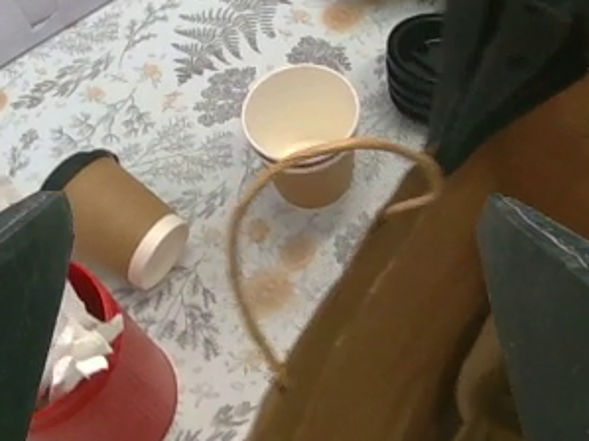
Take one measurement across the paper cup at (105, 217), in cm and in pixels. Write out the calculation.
True size ≈ 11.6 cm
Edges: (56, 172), (166, 274)
Size in the image = sqrt((166 - 56)^2 + (274 - 172)^2) = 150 px
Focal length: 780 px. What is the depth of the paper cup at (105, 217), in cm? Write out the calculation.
Depth = focal length * true size / size in the image = 780 * 11.6 / 150 = 60.3 cm
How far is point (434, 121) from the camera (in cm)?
30.7
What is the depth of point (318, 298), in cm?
59.9
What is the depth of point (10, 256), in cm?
11.8
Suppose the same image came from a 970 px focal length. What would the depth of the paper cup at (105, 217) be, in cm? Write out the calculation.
Depth = focal length * true size / size in the image = 970 * 11.6 / 150 = 75.0 cm
